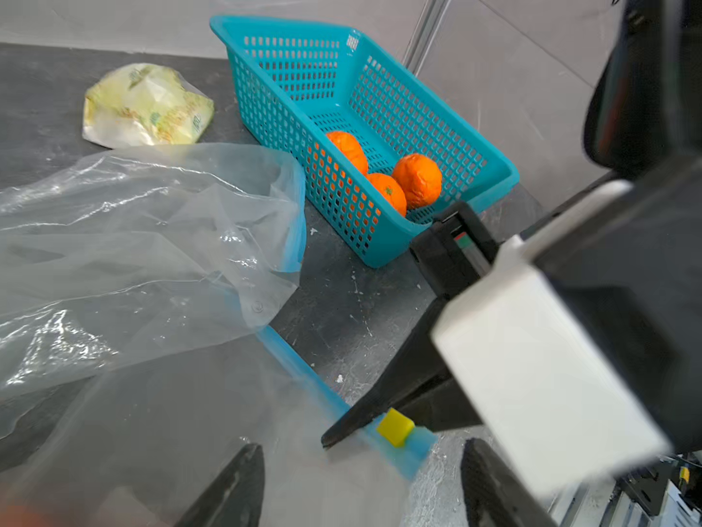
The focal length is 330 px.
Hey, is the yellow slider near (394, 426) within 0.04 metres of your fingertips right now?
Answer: yes
